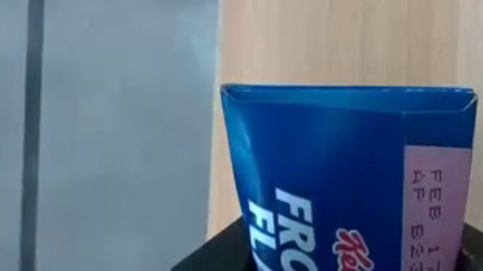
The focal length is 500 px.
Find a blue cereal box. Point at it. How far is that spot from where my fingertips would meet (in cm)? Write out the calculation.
Where the fingertips would meet: pixel (351, 233), depth ≈ 11.0 cm
Blue cereal box: pixel (352, 154), depth ≈ 7.1 cm
Ahead = object depth - fingertip depth = 7.1 - 11.0 = -3.9 cm
Right of the fingertips ≈ -0.3 cm
Down from the fingertips ≈ -1.8 cm
Total distance = √(ahead² + right² + down²) = √((-3.9)² + (-0.3)² + (-1.8)²) = 4.3 cm
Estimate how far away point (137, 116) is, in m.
1.495
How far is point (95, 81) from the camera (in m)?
1.553
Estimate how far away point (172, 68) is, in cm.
144.7
